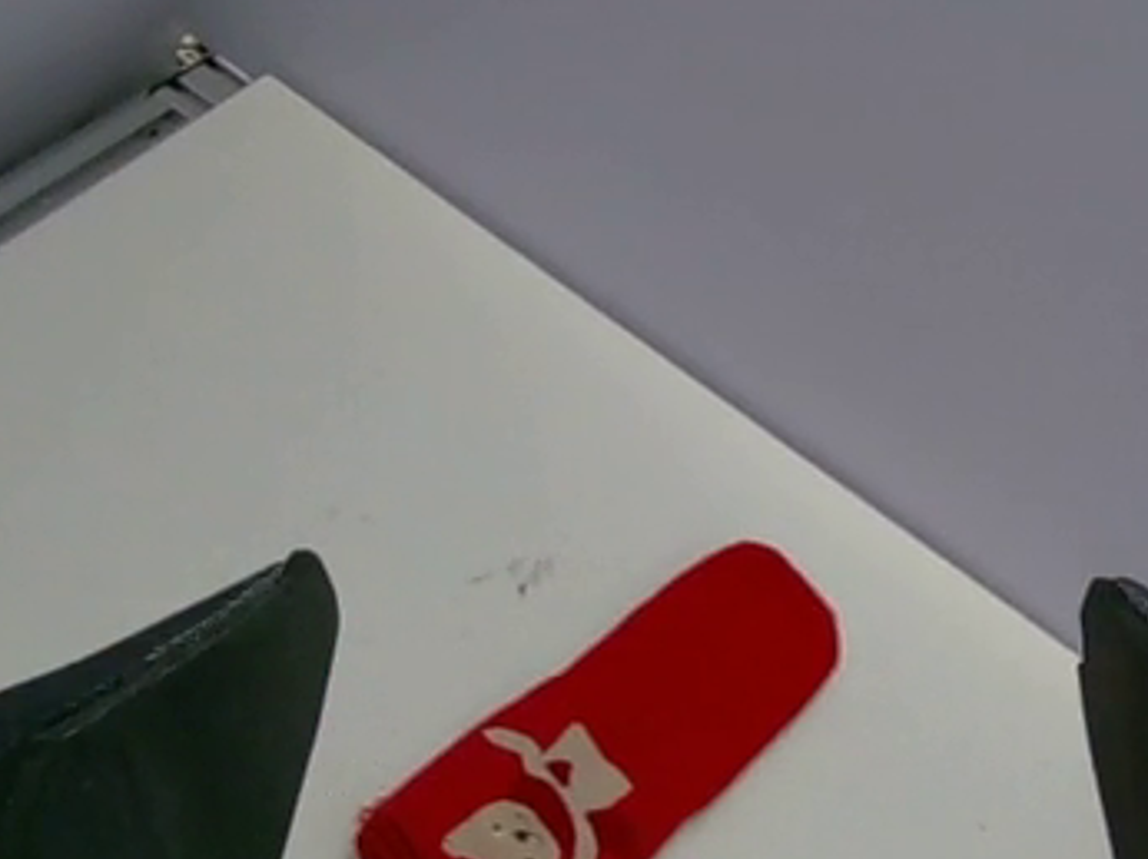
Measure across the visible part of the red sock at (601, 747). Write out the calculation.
Actual span ≈ 7.9 cm
Opposite edges: (544, 681), (675, 831)
Span in the image = √((675 - 544)² + (831 - 681)²) = 199 px
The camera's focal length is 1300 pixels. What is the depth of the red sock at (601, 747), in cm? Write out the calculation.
Distance from the camera = focal length × actual span / span in the image = 1300 × 7.9 / 199 = 51.6 cm
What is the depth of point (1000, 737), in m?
0.65
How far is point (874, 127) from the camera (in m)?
0.59
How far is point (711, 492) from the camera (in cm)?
64.8
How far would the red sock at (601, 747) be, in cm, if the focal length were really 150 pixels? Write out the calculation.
Distance from the camera = focal length × actual span / span in the image = 150 × 7.9 / 199 = 6.0 cm
